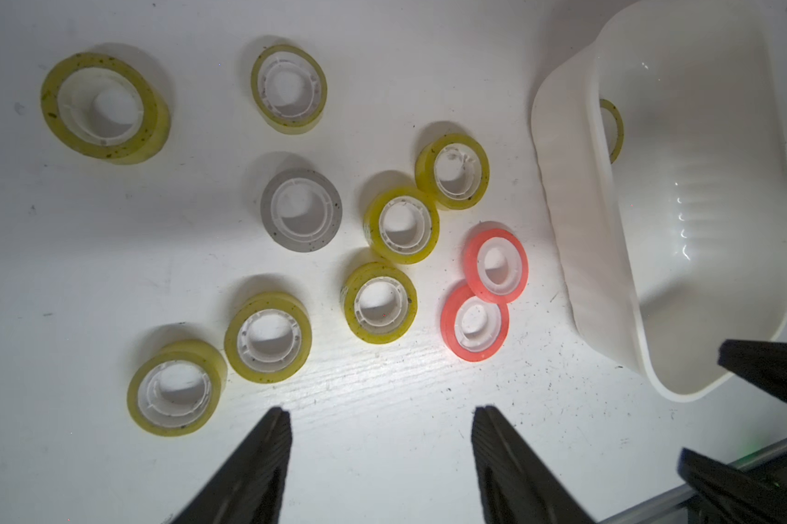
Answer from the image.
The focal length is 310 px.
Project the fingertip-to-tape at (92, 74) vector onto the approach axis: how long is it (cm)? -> 11.2
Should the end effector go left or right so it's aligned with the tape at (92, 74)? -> left
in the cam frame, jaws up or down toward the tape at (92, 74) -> up
